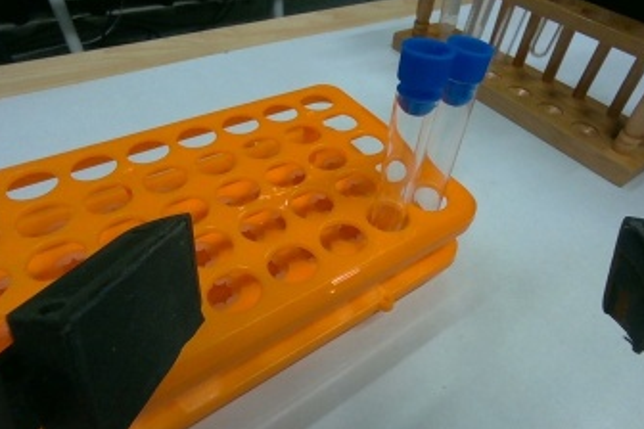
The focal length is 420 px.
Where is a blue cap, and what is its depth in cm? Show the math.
Pixel: (426, 62)
Edges: (413, 114), (431, 39)
Size in the image = sqrt((431 - 413)^2 + (114 - 39)^2) = 77 px
True size ≈ 2.3 cm
Depth = focal length * true size / size in the image = 420 * 2.3 / 77 = 12.5 cm
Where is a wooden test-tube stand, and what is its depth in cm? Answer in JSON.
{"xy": [612, 142], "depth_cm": 29.2}
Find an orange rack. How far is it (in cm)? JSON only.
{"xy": [261, 165], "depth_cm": 18.7}
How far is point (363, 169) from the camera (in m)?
0.192
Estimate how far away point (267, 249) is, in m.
0.154
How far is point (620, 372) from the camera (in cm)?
18.6
